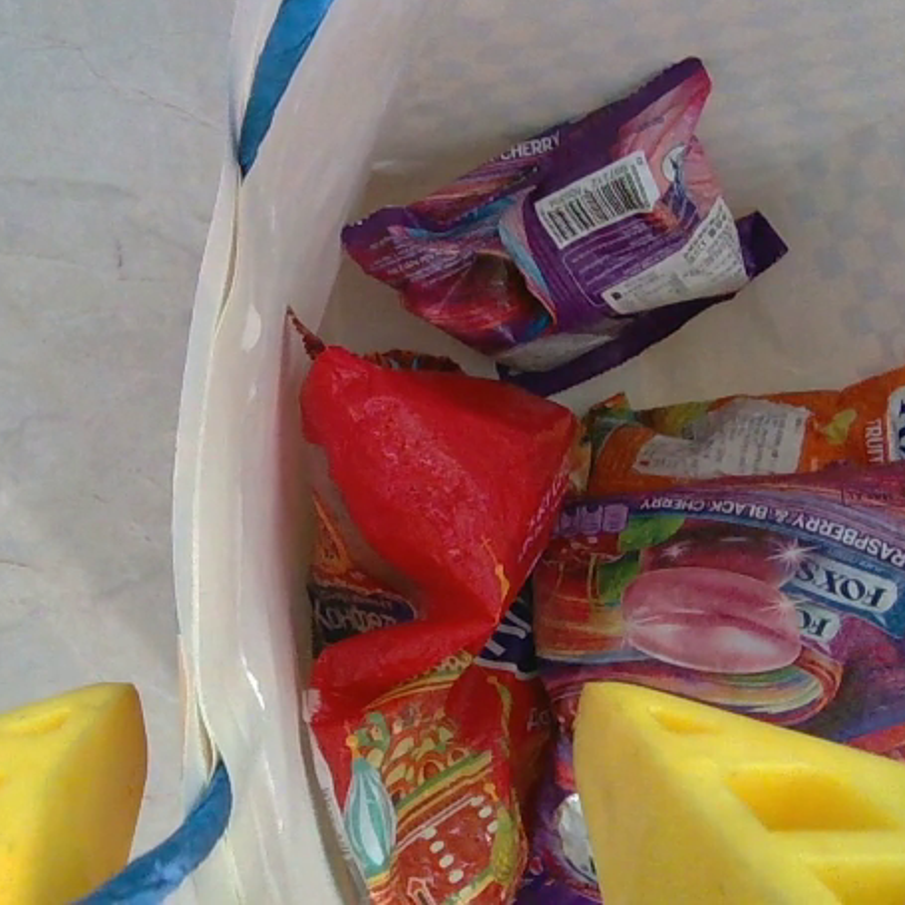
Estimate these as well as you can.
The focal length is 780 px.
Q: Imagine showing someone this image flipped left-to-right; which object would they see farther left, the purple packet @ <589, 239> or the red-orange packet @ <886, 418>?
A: the red-orange packet
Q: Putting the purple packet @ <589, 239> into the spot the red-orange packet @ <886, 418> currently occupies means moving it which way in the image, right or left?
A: right
